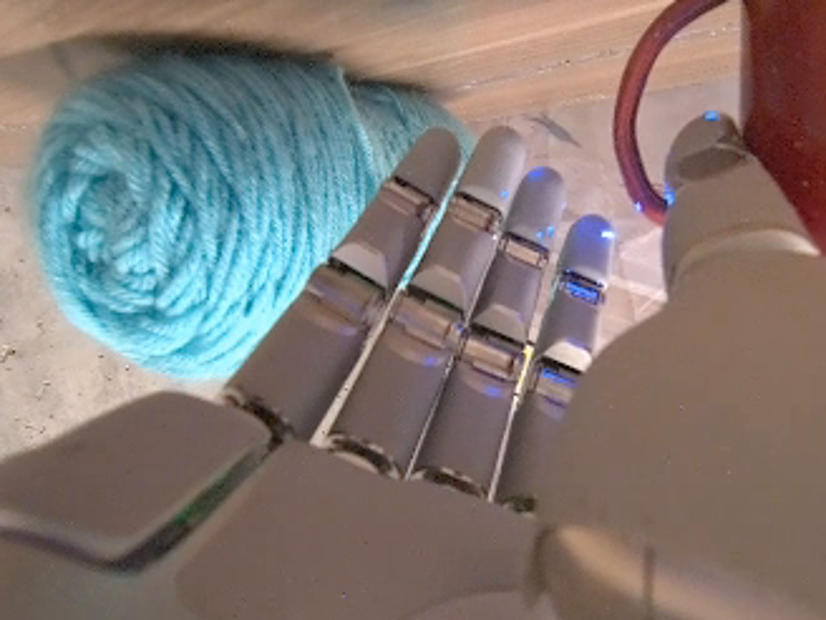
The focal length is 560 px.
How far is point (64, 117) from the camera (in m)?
0.16
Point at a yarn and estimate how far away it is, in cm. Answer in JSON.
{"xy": [180, 210], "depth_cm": 15.5}
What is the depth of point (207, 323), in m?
0.17
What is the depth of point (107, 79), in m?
0.16
